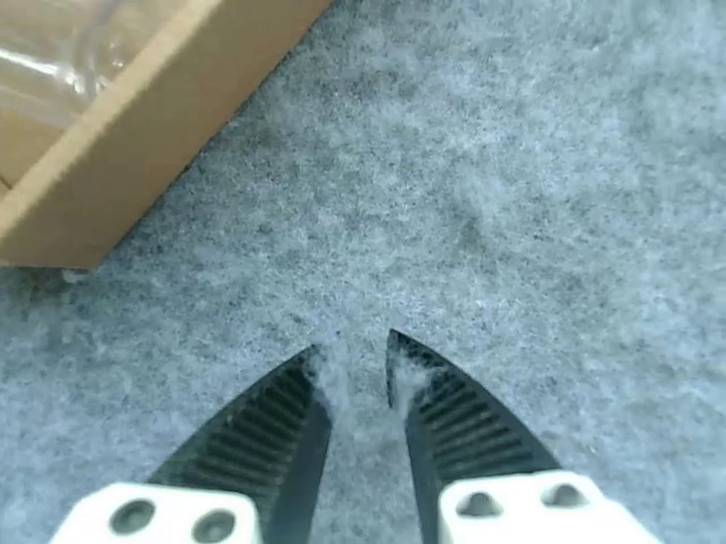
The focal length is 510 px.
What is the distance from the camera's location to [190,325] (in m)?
0.14

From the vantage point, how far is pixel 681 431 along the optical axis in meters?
0.13

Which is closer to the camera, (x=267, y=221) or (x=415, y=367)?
(x=415, y=367)

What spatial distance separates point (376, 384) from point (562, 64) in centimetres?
9.7

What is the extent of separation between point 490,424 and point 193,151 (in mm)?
97

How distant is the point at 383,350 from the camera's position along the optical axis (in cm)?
13.3

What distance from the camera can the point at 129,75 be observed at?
0.321 ft

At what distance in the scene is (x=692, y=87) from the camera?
5.25 inches

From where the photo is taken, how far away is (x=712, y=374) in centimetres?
13.0

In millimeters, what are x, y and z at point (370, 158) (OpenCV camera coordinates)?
(2, -30, 136)

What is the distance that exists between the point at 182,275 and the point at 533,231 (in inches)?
3.67

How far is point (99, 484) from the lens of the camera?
134mm

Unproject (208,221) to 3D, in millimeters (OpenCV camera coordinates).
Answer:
(-41, -13, 137)

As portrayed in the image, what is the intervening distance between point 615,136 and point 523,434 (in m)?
0.08

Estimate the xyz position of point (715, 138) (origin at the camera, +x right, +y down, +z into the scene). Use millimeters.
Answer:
(91, -34, 133)

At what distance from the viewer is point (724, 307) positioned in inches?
5.13

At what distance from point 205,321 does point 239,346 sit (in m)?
0.01

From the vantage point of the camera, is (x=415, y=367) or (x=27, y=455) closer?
(x=415, y=367)

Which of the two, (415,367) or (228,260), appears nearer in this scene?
(415,367)

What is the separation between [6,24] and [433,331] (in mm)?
145

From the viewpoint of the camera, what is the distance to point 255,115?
0.14 metres
